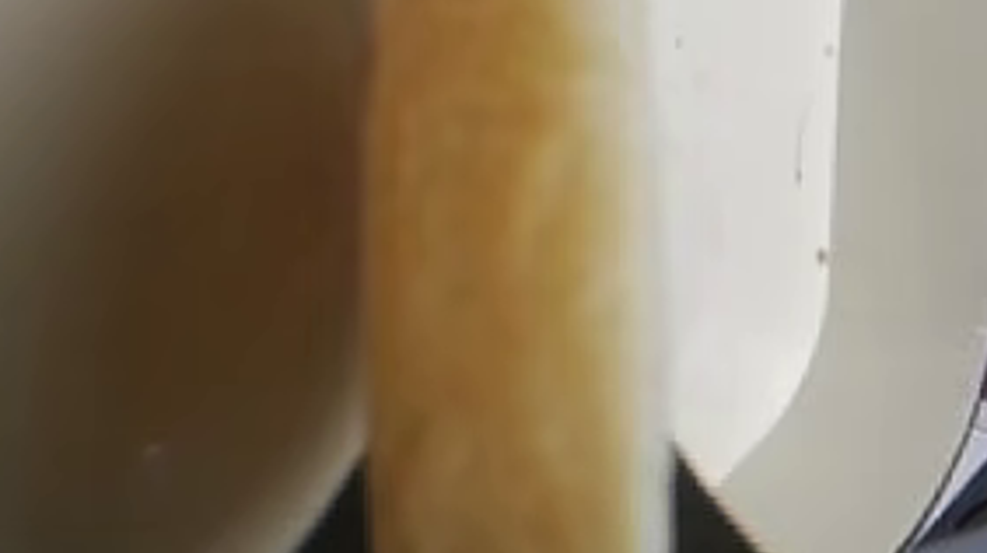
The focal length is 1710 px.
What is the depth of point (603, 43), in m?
0.082
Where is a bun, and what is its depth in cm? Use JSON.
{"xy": [519, 442], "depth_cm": 7.7}
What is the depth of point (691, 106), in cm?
21.4
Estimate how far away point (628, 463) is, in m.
0.079
